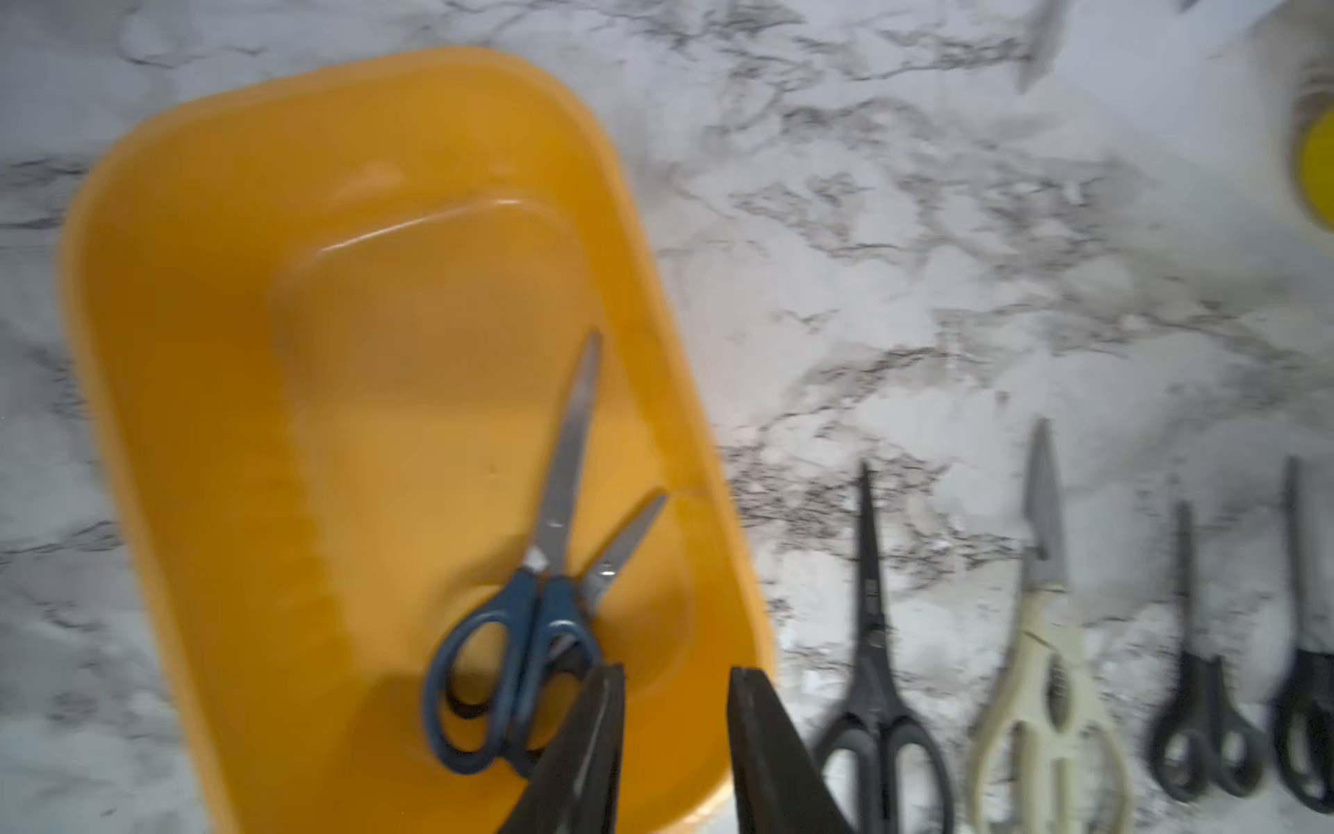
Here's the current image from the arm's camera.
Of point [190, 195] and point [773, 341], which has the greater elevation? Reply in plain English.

Point [190, 195] is higher.

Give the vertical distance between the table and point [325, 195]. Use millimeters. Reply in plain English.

It's 15 millimeters up.

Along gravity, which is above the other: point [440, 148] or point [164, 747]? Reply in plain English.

Point [440, 148] is higher.

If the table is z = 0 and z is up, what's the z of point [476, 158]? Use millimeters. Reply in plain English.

It's 15 millimeters up.

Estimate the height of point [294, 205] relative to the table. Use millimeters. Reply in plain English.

It's 16 millimeters up.

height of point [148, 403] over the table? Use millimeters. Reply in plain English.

It's 46 millimeters up.

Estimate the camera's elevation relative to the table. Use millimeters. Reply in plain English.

The camera is at 214 millimeters.

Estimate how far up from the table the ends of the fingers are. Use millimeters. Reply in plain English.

The drop is 116 millimeters.

